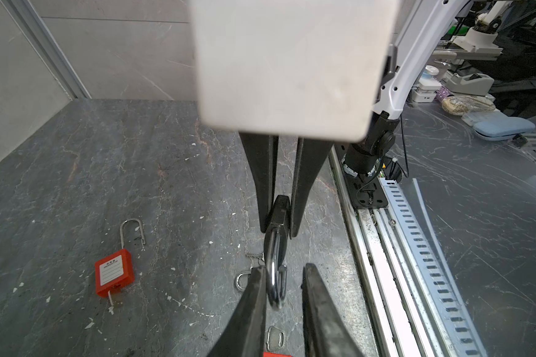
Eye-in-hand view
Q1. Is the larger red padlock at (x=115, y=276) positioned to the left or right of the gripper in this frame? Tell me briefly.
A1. Left, as far as I can tell.

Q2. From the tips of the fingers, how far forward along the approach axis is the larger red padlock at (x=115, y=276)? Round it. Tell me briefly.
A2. 5 inches in the pointing direction.

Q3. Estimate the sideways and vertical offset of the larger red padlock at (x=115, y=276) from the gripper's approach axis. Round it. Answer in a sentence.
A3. Go 9 inches left and 7 inches down.

